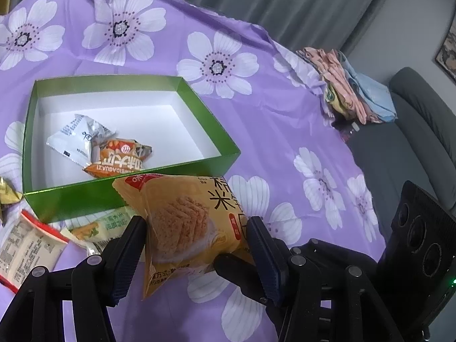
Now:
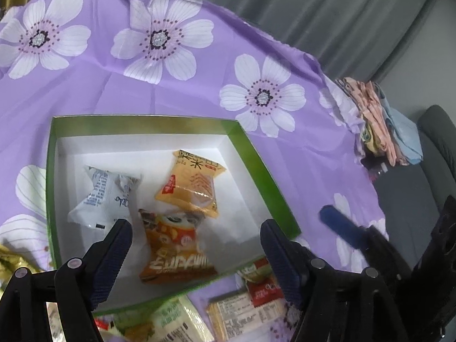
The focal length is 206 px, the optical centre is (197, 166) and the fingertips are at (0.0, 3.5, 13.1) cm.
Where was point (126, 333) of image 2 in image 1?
[74, 232]
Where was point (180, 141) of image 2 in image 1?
[136, 97]
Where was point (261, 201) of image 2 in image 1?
[209, 141]
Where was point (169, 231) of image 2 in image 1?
[113, 143]
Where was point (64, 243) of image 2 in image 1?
[37, 169]
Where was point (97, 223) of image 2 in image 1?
[65, 150]
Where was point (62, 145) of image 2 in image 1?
[42, 105]
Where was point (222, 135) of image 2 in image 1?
[172, 91]
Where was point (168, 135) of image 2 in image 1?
[126, 92]
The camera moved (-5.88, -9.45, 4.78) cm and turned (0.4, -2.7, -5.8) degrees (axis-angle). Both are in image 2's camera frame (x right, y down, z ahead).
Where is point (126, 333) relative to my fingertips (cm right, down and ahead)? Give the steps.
In image 1: (74, 232)
Lens distortion: too large to triangulate
Estimated depth: about 12.8 cm
Right of the camera: about -6.3 cm
Down from the camera: about 14.7 cm
From the fingertips = (right, down, depth) - fingertips = (-6.3, 14.7, 12.8) - (0.0, 3.5, 13.1) = (-6.3, 11.2, -0.3) cm
Is that point where the fingertips would close? no
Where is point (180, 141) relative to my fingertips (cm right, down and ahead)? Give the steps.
In image 1: (136, 97)
Lens distortion: too large to triangulate
Estimated depth: about 30.6 cm
Right of the camera = (x - centre x) * depth / focal length = (180 - 197) * 30.6 / 206 = -2.5 cm
Down from the camera = (y - centre y) * depth / focal length = (141 - 166) * 30.6 / 206 = -3.7 cm
From the fingertips = (right, down, depth) - fingertips = (-2.5, -3.7, 30.6) - (0.0, 3.5, 13.1) = (-2.5, -7.2, 17.5) cm
Is that point where the fingertips would close? no
